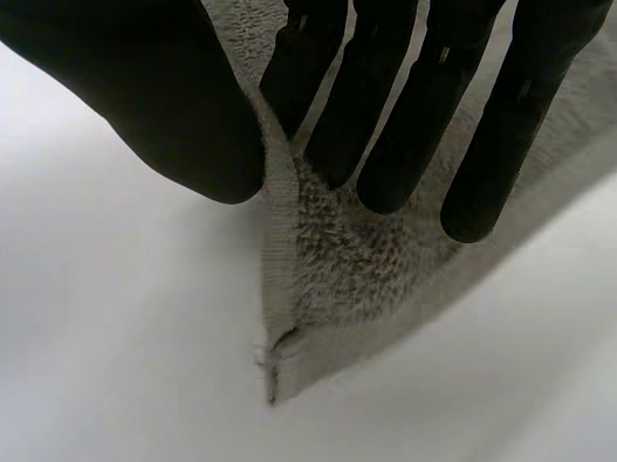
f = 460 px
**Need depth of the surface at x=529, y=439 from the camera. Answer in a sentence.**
It's 176 millimetres away.

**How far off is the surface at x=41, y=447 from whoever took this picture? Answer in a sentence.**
I'd estimate 176 millimetres.

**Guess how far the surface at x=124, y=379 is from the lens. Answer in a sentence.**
The camera is 182 millimetres from the surface at x=124, y=379.

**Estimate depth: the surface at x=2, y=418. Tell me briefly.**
Roughly 179 millimetres from the viewpoint.

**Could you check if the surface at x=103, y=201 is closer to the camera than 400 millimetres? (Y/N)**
Y

